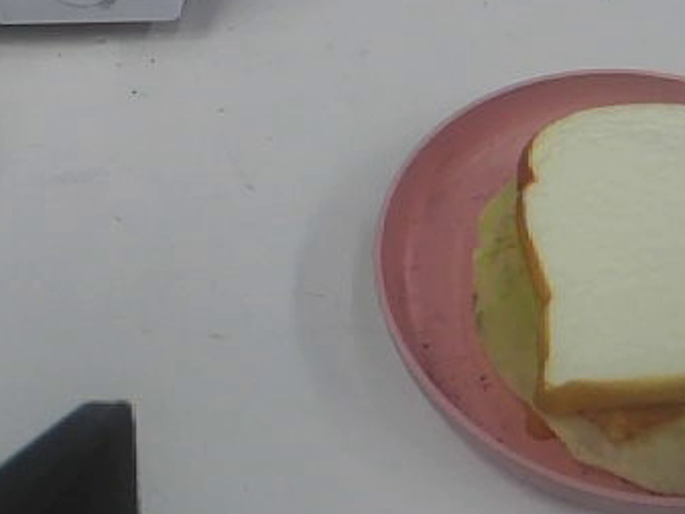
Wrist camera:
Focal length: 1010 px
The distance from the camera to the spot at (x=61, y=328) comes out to 17 inches.
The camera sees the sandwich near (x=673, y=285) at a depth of 14 inches.
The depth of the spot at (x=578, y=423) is 14 inches.
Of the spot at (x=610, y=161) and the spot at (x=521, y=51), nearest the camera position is the spot at (x=610, y=161).
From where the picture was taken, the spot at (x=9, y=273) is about 18 inches away.
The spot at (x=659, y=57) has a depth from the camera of 20 inches.
